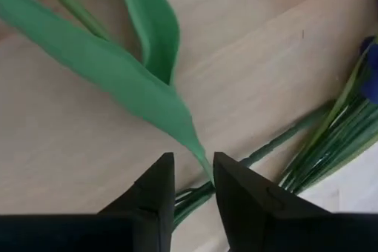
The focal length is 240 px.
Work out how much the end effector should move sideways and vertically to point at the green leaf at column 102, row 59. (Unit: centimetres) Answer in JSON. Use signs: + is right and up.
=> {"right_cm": -3.2, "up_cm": 4.6}
